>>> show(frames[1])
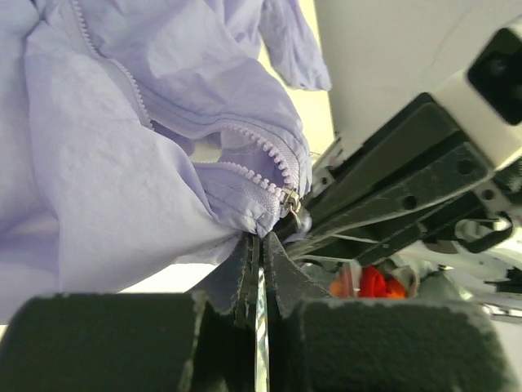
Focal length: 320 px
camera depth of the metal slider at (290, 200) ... 0.151 m
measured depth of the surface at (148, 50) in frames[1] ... 0.212 m
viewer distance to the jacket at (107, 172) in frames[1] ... 0.147 m
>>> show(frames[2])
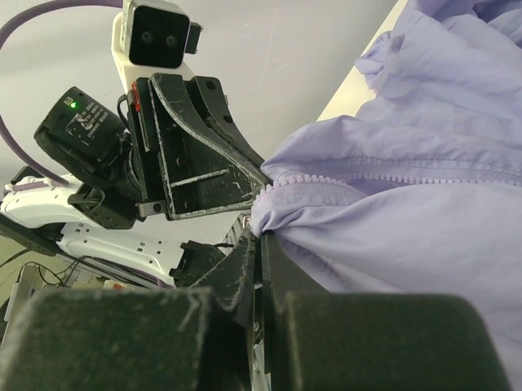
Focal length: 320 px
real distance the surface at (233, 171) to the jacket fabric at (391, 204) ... 0.089 m
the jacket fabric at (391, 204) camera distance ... 0.158 m
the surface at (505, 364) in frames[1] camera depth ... 0.030 m
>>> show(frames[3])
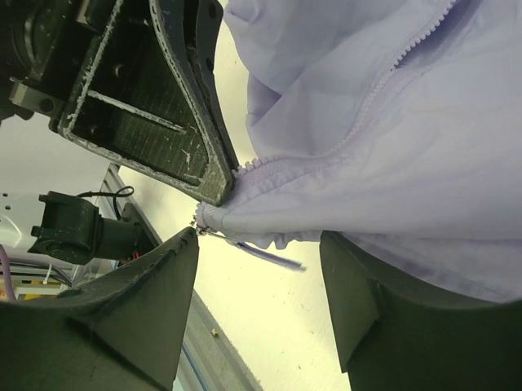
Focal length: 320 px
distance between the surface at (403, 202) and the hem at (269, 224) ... 0.055 m
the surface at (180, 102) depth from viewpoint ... 0.136 m
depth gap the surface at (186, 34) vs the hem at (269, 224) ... 0.024 m
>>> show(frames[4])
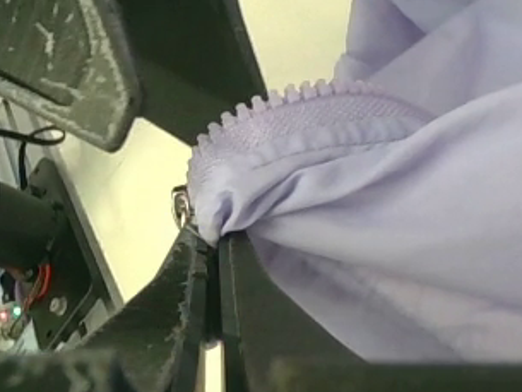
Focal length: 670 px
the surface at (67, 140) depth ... 0.597 m
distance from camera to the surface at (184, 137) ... 0.177 m
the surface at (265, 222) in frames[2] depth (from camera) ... 0.138 m
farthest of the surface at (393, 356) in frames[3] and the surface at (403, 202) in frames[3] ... the surface at (403, 202) in frames[3]
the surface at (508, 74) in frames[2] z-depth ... 0.210 m
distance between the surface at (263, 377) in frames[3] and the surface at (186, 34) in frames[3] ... 0.257 m
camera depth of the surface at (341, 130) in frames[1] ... 0.730 m
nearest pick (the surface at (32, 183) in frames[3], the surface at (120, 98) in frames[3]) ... the surface at (120, 98) in frames[3]
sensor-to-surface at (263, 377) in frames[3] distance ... 0.263 m
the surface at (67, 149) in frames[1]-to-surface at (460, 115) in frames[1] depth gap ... 0.026 m
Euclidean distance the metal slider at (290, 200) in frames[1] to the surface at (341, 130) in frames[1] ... 0.623 m
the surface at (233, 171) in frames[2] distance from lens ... 0.187 m
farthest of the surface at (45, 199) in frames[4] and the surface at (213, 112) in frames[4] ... the surface at (45, 199) in frames[4]
